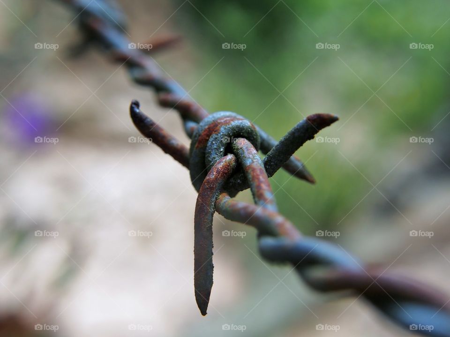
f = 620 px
The depth at pixel (311, 259) is 5.2 cm.
The wire knot appears at a camera distance of 7.2 cm.
In camera coordinates, pixel (365, 273) has a depth of 5.0 cm.
